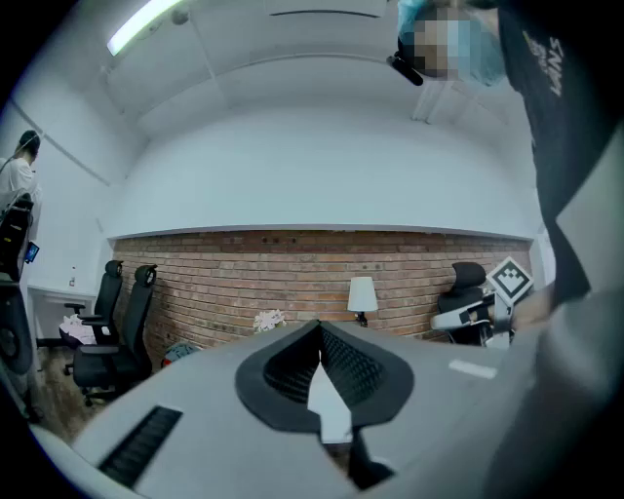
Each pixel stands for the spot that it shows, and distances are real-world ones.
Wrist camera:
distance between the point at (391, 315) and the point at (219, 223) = 47.8 inches.
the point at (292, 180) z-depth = 35.3 inches.
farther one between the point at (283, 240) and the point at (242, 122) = The point at (242, 122).
